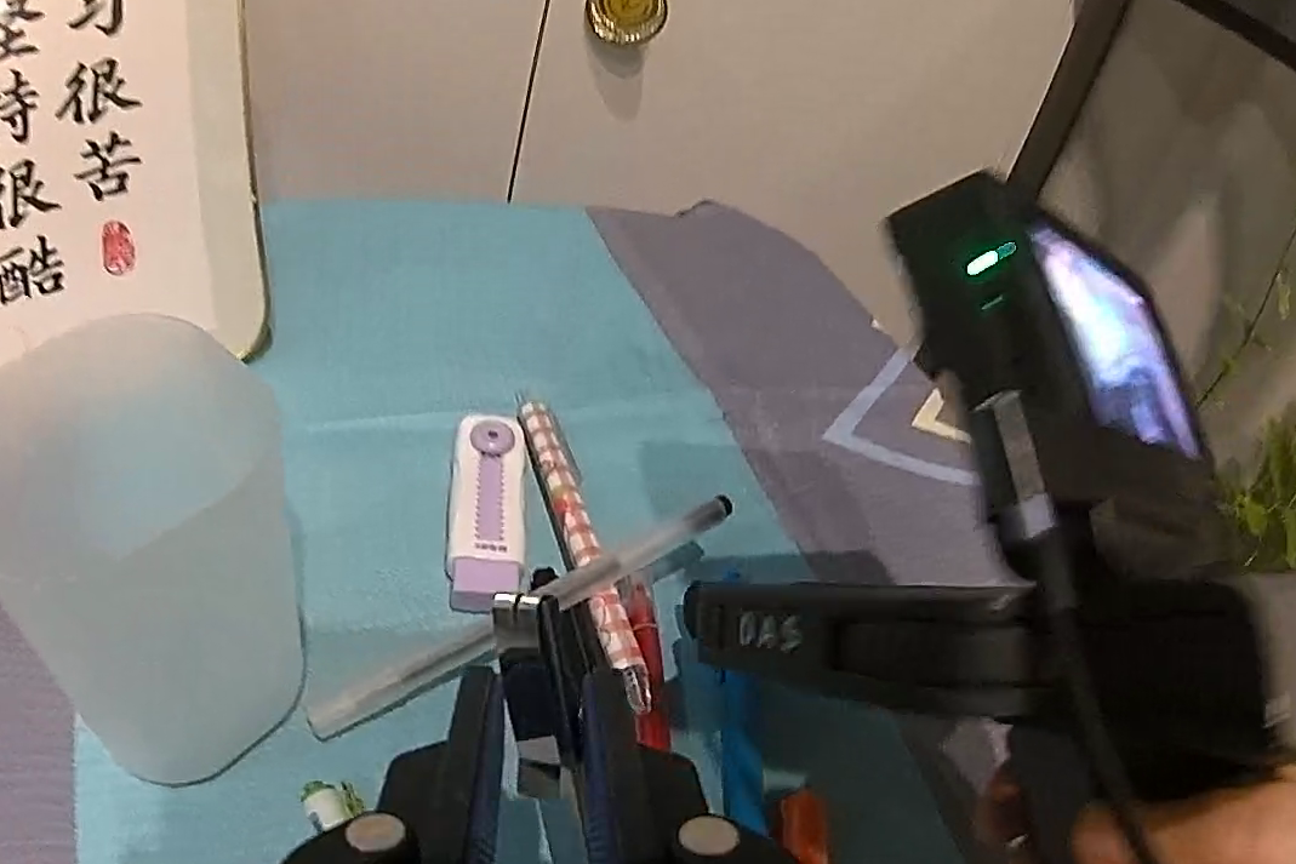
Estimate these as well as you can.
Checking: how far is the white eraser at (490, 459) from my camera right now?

24.9 cm.

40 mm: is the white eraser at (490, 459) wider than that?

No.

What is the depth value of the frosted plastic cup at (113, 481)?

13.7 cm.

